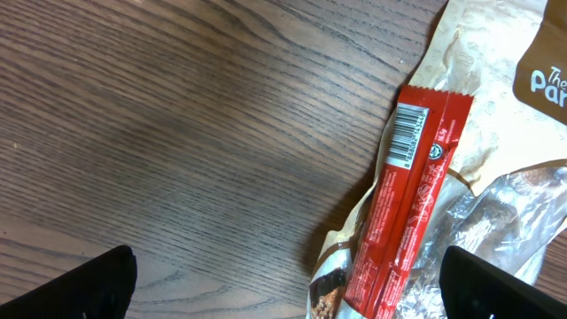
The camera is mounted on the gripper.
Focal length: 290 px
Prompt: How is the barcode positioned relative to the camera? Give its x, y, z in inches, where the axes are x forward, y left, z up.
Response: (5.8, -2.6, 0.9)

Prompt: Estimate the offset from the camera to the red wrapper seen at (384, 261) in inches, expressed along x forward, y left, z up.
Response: (6.0, -2.1, -2.1)

